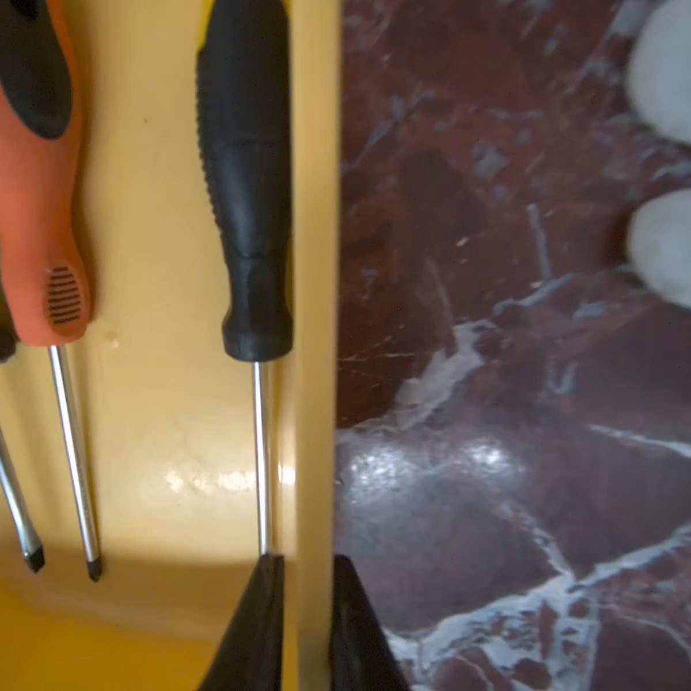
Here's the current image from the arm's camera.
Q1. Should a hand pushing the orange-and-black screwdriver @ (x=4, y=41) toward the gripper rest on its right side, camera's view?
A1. no

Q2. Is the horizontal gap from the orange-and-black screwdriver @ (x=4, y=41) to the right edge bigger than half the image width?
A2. yes

